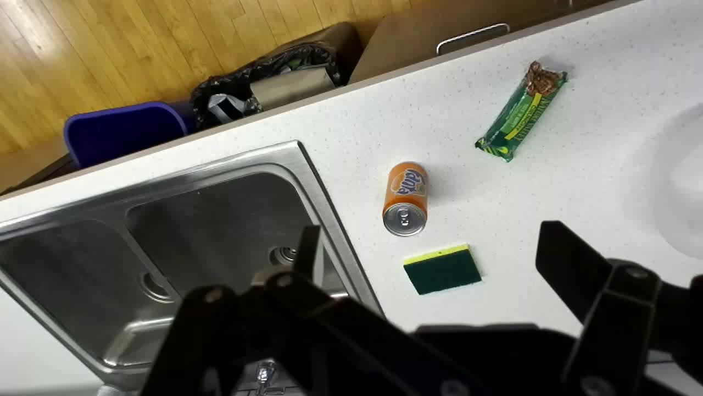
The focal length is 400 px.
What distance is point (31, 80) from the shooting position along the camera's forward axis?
5.265 feet

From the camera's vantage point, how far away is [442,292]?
70.5 cm

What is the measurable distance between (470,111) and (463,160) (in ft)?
0.23

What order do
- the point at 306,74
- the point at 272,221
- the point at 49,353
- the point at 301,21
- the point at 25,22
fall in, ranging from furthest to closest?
the point at 25,22 > the point at 301,21 > the point at 49,353 > the point at 306,74 > the point at 272,221

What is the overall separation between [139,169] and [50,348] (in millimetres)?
709

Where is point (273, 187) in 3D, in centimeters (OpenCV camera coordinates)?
(-14.2, -1.1, 69.5)

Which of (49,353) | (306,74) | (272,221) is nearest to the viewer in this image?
(272,221)

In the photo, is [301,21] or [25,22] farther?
[25,22]

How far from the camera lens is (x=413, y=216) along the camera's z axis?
49.8 centimetres

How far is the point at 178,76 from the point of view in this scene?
1503mm

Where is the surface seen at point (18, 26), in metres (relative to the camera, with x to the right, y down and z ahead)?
(-1.247, -0.618, 1.487)

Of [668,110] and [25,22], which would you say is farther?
[25,22]

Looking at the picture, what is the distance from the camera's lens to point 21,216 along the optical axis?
2.526 feet

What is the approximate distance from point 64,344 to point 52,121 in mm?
1121

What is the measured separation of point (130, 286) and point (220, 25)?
897mm

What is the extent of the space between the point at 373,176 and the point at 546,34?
0.930 ft

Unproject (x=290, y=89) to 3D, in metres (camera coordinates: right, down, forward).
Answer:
(-0.154, -0.248, 0.959)

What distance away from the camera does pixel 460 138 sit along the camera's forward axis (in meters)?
0.54

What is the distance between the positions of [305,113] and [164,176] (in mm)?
278

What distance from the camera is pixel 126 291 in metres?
1.02

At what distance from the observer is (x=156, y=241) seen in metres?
0.80

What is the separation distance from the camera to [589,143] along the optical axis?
0.52m

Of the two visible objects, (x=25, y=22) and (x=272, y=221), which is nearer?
(x=272, y=221)
